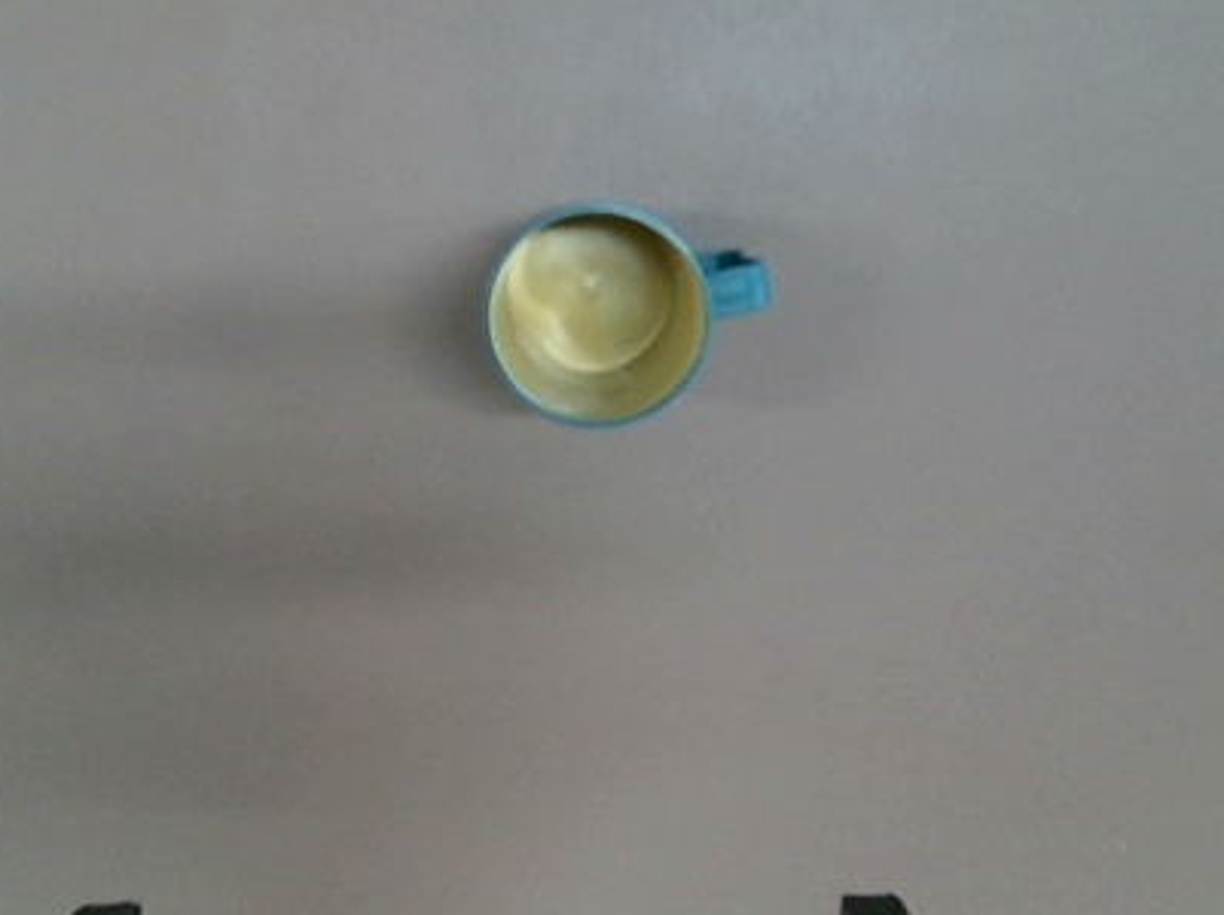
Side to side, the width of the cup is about 9.4 cm.
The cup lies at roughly 51.6 cm from the camera.
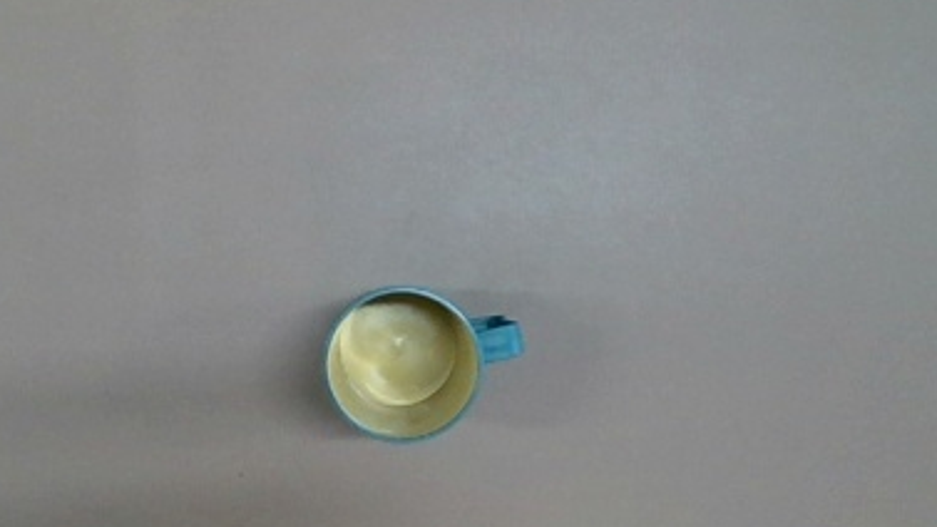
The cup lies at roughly 59.0 cm from the camera.
